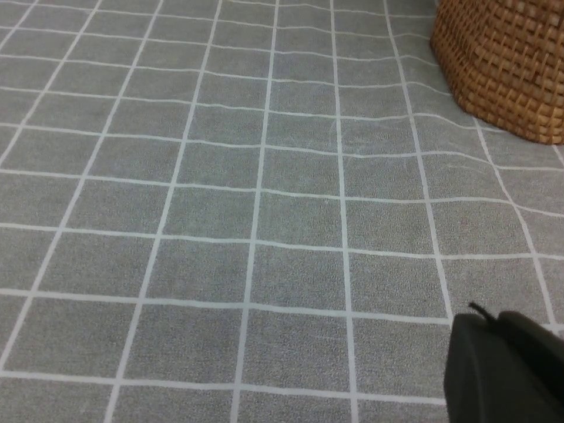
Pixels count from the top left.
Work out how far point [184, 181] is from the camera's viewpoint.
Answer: Somewhere near 28.5 centimetres.
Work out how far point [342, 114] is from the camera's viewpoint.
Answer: Somewhere near 34.5 centimetres.
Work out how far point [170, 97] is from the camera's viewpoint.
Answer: Somewhere near 33.9 centimetres.
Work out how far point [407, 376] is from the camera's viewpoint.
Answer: Somewhere near 21.5 centimetres.
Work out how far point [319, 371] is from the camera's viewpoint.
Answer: Somewhere near 21.2 centimetres.
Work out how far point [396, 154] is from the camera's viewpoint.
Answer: Somewhere near 32.1 centimetres.
